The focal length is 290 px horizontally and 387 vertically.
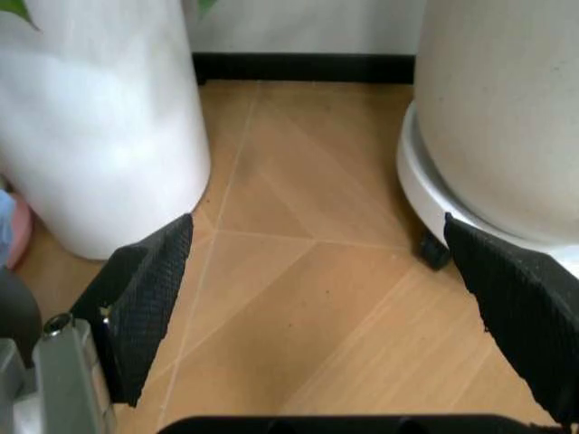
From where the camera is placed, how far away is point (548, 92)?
0.931 ft

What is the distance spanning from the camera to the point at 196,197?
1.929 ft

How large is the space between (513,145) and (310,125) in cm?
45.0

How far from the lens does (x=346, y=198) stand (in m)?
0.590

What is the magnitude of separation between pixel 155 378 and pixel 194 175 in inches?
10.99

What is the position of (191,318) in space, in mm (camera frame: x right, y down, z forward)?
(-156, 124, 478)

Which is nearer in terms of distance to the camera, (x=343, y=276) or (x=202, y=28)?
(x=343, y=276)

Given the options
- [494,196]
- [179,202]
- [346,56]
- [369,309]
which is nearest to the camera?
[494,196]

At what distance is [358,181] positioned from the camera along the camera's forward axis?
611mm

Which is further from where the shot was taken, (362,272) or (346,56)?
(346,56)

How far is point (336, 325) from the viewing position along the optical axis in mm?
460

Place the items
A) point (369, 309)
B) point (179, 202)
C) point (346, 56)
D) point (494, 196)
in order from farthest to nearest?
1. point (346, 56)
2. point (179, 202)
3. point (369, 309)
4. point (494, 196)

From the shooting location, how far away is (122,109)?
1.334 feet

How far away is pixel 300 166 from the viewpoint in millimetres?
644

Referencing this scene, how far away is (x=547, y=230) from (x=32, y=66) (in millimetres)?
639

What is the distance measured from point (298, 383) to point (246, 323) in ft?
0.358

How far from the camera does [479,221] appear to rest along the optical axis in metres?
0.417

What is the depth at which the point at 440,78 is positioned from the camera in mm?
400

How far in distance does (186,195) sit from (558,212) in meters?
0.558

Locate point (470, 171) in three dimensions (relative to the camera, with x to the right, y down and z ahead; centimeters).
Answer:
(25.1, -4.8, 38.9)

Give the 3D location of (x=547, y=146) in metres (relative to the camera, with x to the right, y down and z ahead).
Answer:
(0.278, -0.057, 0.303)

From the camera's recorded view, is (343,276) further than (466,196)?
Yes

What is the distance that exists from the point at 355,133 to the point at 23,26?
0.587m
